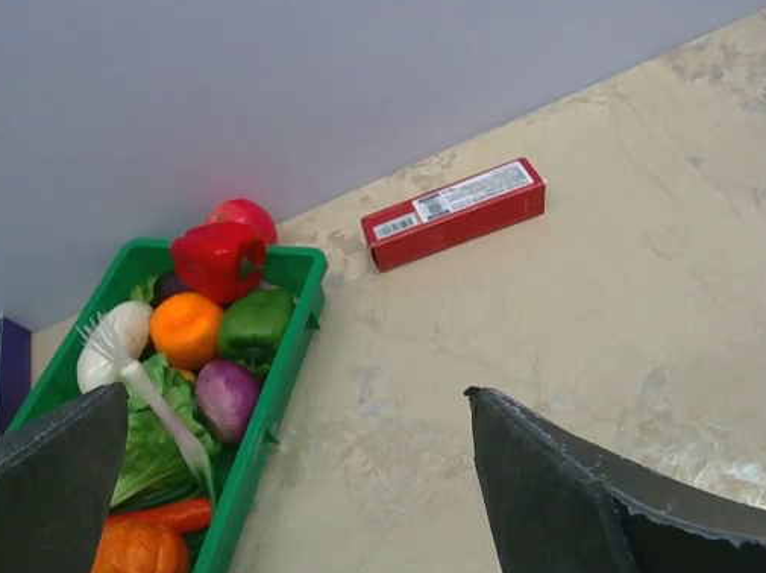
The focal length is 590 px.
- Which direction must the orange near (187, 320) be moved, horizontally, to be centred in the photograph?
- Right.
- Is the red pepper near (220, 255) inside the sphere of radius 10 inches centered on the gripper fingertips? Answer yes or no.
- No.
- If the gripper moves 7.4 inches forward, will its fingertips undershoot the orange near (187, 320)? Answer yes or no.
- Yes.
